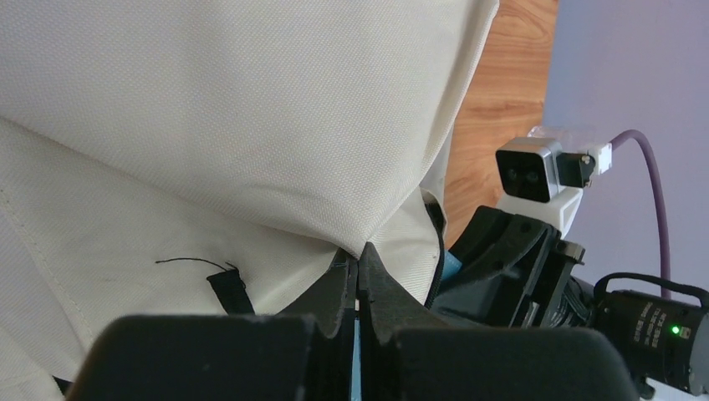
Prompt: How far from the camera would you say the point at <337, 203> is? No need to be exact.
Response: It's roughly 14 cm from the lens.

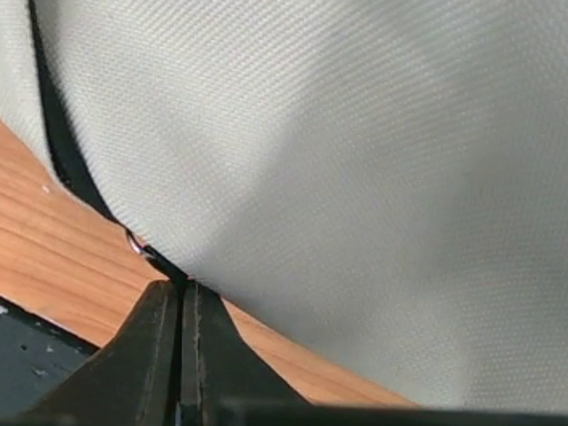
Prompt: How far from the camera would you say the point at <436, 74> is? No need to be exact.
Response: It's roughly 13 cm from the lens.

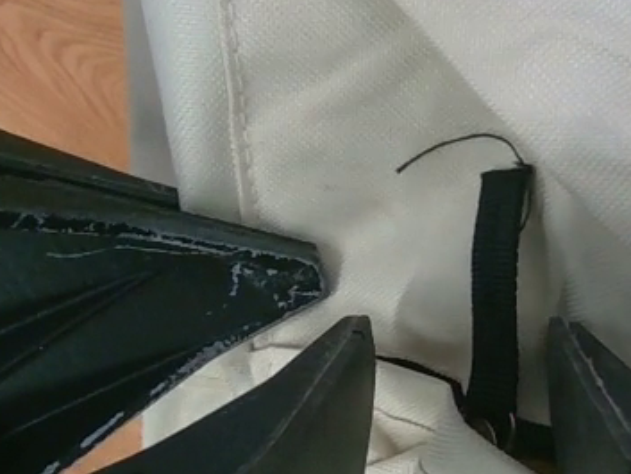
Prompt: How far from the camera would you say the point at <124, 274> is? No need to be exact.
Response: It's roughly 15 cm from the lens.

